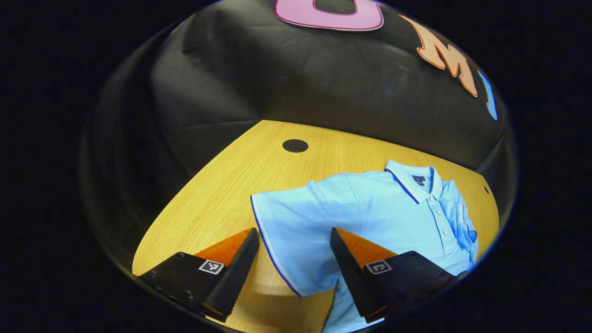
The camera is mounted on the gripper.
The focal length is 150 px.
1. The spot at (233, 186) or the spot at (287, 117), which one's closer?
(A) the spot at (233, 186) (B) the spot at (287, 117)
A
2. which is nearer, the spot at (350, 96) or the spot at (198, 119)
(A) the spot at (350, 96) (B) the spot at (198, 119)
A
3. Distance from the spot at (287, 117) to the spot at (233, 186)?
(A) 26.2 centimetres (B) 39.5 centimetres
A
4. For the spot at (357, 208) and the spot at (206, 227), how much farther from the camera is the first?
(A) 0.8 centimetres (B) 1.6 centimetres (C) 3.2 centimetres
C
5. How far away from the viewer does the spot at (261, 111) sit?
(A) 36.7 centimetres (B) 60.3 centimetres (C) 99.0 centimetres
A
